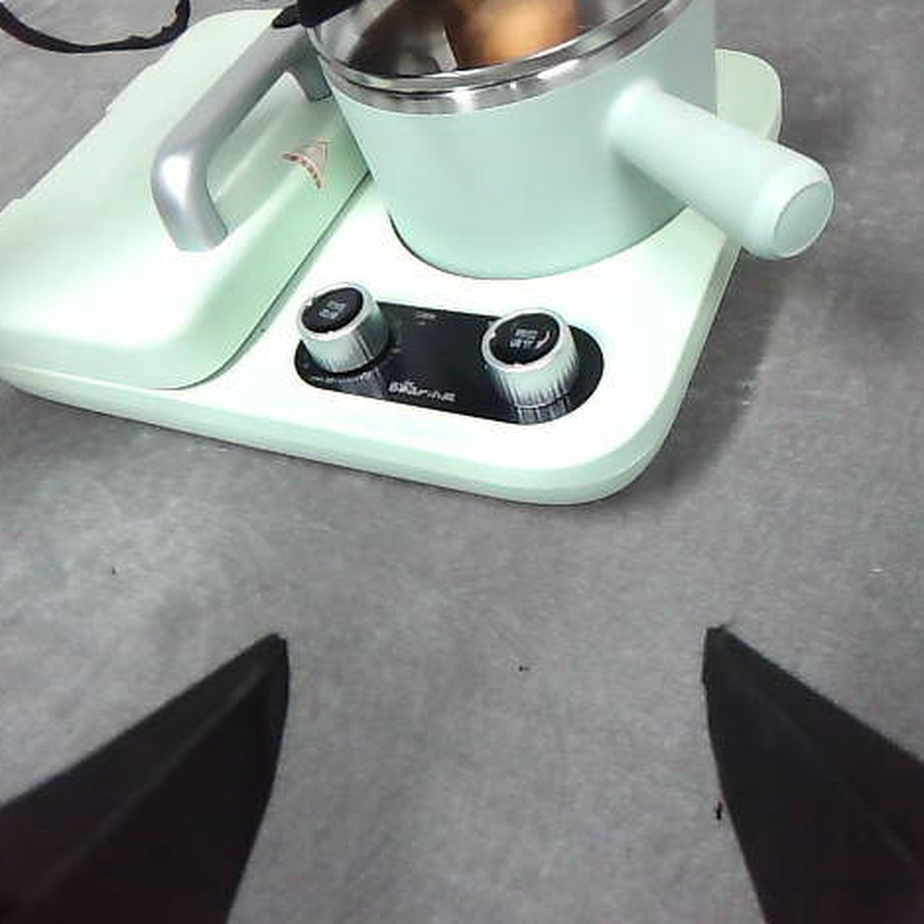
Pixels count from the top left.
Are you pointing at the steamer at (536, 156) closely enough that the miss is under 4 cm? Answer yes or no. no
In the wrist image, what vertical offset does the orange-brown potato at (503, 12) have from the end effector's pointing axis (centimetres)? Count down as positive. -10.4
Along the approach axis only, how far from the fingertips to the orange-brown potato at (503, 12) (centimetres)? 27.8
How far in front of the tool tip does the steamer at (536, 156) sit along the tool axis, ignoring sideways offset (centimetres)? 23.6
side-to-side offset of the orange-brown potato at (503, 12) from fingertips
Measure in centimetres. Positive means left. -0.5
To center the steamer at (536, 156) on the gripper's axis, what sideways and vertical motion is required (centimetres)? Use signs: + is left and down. -1.6, -5.4
